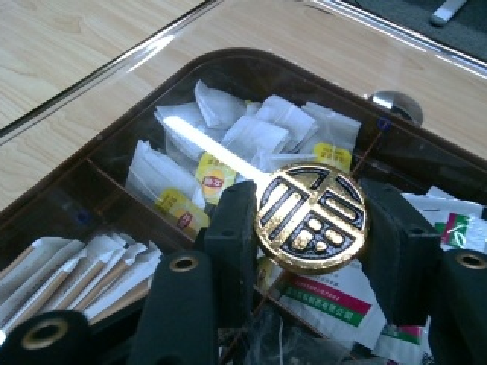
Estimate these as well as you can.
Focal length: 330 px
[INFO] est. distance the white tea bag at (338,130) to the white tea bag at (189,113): 9.8 centimeters.
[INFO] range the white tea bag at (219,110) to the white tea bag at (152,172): 6.2 centimeters.
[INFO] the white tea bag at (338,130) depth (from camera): 21.6 centimeters.
